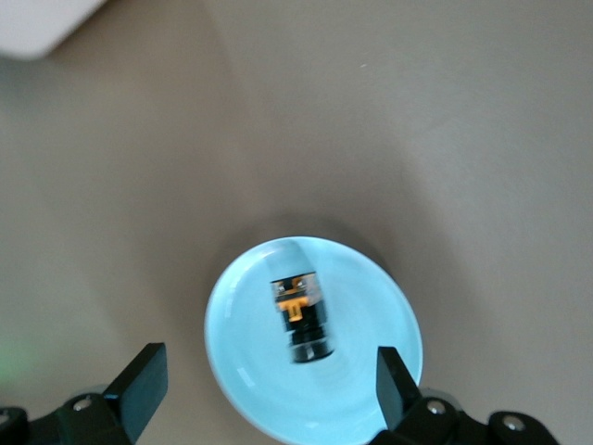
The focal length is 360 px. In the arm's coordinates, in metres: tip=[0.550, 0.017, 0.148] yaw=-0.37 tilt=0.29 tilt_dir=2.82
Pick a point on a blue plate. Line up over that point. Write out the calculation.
Blue plate: pixel (320, 402)
Going straight down, the gripper lands at: (332, 274)
Error right in the image ≈ -0.010 m
Error up in the image ≈ -0.115 m
Image right, in the arm's axes = (cos(yaw), sin(yaw)) = (cos(-0.37), sin(-0.37)) = (0.932, -0.362)
Image up, in the arm's axes = (-sin(yaw), cos(yaw)) = (0.362, 0.932)
Move = error right × image right + error up × image up = -0.010 × (0.932, -0.362) + (-0.115) × (0.362, 0.932) = (-0.051, -0.104) m
New position = tip + move = (0.550, 0.017) + (-0.051, -0.104) = (0.499, -0.087) m
Length of the move = √((-0.051)² + (-0.104)²) = 0.116 m
Already lined up (within 0.02 m)? 0.116 ≥ 0.02, so no
